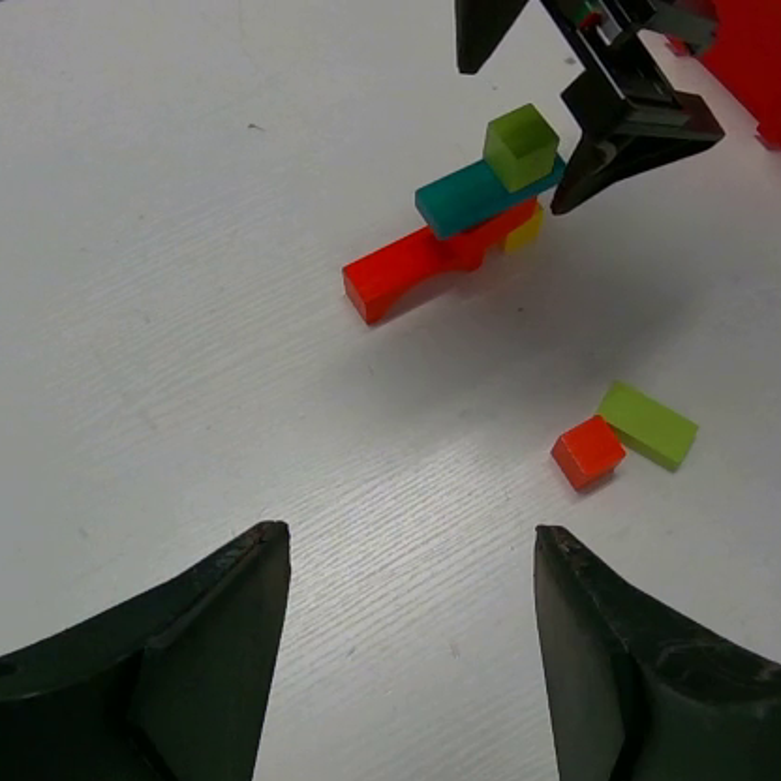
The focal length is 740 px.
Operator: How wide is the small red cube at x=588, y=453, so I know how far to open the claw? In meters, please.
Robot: I'd put it at 0.033 m.
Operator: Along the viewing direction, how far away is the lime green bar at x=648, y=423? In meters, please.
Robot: I'd say 0.381 m.
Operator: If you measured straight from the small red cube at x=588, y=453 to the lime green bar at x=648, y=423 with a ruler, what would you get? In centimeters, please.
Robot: Approximately 4.4 cm.
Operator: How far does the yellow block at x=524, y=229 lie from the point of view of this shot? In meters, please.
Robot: 0.411 m.
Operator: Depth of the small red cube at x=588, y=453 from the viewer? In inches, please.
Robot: Roughly 14.2 in from the viewpoint.
